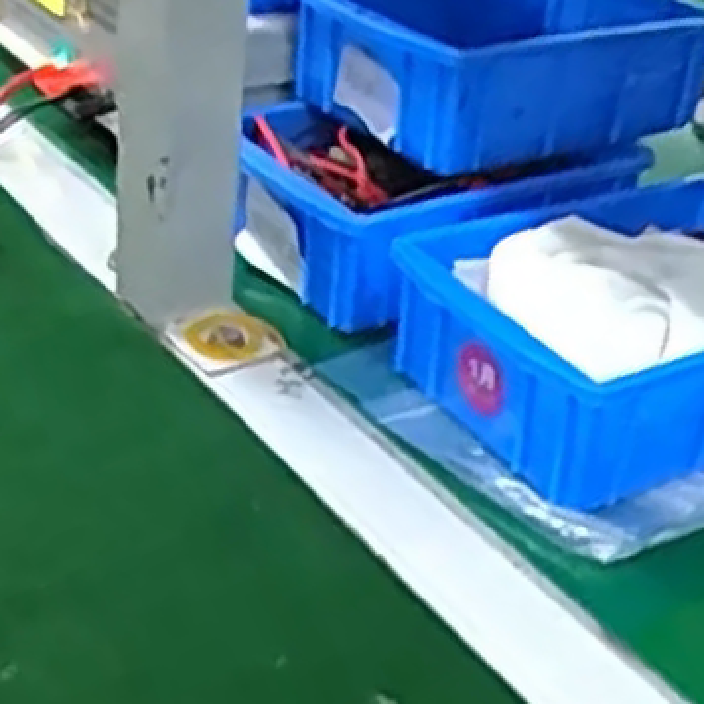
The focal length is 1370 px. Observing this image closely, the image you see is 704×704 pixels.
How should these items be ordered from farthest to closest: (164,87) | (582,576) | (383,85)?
(383,85)
(164,87)
(582,576)

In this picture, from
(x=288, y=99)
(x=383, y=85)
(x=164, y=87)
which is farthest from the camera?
(x=288, y=99)

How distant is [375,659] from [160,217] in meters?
0.22

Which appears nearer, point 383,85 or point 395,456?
point 395,456

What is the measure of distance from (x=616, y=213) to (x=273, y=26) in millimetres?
197

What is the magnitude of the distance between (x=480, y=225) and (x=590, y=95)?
0.11 m

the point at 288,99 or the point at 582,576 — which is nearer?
the point at 582,576

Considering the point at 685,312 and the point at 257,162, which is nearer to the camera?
the point at 685,312

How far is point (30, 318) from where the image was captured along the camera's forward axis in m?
0.63

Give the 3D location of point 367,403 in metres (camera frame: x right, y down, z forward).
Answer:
(0.007, 0.022, 0.592)

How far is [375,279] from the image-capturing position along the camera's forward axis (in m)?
0.61

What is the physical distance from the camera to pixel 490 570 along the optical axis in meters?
0.51

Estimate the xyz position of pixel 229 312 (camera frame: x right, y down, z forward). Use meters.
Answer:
(-0.056, -0.018, 0.626)

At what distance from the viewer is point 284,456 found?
55.0 cm

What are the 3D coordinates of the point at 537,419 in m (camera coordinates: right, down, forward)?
(0.071, 0.025, 0.529)

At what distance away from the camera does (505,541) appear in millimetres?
527

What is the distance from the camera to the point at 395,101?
63.2 centimetres

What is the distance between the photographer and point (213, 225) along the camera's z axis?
0.60m

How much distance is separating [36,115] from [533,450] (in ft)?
1.25

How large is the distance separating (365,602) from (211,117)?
215mm

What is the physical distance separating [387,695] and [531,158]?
0.31 m

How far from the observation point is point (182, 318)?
2.033 feet

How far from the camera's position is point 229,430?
1.850 feet
